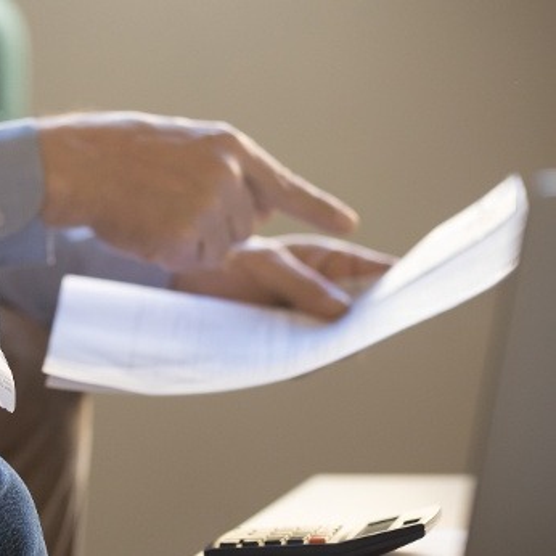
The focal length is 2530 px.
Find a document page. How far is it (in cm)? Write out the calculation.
Pixel: (272, 336)
Edge pixels: (45, 370), (518, 249)
Span in the image = √((518 - 45)² + (370 - 249)²) = 488 px
Real span ≈ 27.5 cm
Distance from the camera = focal length × real span / span in the image = 2530 × 27.5 / 488 = 142.6 cm
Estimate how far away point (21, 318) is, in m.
1.662
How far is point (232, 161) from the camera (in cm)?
151.8
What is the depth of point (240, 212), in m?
1.520
